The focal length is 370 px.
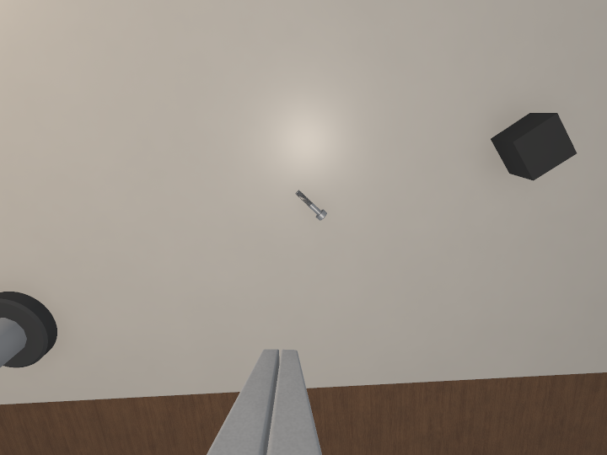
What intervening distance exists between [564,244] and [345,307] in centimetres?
24.9

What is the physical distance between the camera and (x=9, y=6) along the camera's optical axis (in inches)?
13.19

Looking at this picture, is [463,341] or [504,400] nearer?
[463,341]

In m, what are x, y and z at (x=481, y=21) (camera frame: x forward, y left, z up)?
(0.339, -0.163, 0.189)

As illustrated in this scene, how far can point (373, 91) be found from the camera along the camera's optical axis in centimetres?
35.7

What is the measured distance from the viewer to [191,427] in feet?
4.25

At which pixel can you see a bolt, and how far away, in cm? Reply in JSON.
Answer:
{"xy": [312, 206], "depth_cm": 38.2}

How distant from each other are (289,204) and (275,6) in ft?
0.61

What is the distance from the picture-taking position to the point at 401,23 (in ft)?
1.11

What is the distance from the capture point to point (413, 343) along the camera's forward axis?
0.44m

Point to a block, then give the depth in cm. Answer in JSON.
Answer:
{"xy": [534, 145], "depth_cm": 33.0}

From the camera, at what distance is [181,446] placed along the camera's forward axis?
1320 millimetres

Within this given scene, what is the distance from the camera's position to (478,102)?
36.0 cm

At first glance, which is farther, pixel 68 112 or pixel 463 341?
pixel 463 341

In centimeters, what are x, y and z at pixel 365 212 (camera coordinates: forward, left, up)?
(39.3, -6.6, 1.6)

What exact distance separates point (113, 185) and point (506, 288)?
444 millimetres

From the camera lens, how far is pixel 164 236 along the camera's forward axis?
0.40 m

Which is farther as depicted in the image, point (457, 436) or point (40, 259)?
point (457, 436)

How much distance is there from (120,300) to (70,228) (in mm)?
96
